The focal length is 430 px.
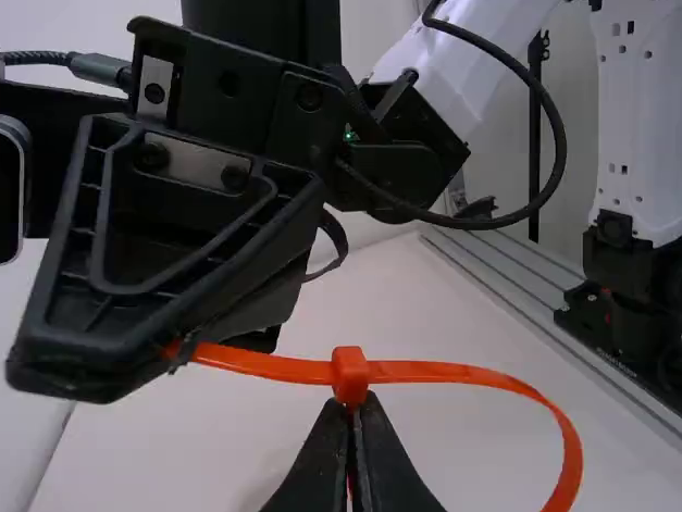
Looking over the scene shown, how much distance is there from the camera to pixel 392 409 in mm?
511

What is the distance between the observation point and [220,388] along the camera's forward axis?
2.055 feet

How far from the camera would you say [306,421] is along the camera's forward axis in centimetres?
52.6

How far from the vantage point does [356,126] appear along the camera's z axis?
0.218 m

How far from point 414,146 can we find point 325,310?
55.5cm

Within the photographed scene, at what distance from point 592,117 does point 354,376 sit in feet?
3.523

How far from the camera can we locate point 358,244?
3.048 feet

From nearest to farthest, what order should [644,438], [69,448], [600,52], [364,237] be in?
[600,52] → [644,438] → [69,448] → [364,237]

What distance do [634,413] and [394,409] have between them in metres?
0.253

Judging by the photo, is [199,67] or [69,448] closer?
[199,67]

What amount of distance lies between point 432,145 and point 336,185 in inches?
2.70

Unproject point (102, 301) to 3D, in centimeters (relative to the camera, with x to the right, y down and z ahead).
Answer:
(-3.9, 0.7, 6.9)

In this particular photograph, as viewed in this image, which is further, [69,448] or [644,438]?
[69,448]

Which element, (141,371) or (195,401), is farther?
(195,401)

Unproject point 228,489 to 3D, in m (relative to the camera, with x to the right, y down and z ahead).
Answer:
(-0.123, 0.258, 0.463)

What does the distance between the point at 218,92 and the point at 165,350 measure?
0.086m

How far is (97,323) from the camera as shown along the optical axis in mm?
65

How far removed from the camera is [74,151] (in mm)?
98

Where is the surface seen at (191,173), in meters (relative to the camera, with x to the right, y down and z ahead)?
(-0.041, -0.023, 0.118)

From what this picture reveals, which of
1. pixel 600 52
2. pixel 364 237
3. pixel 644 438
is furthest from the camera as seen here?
pixel 364 237

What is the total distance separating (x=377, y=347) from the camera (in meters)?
0.623

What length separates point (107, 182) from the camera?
93 mm

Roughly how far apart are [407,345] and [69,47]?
699 mm
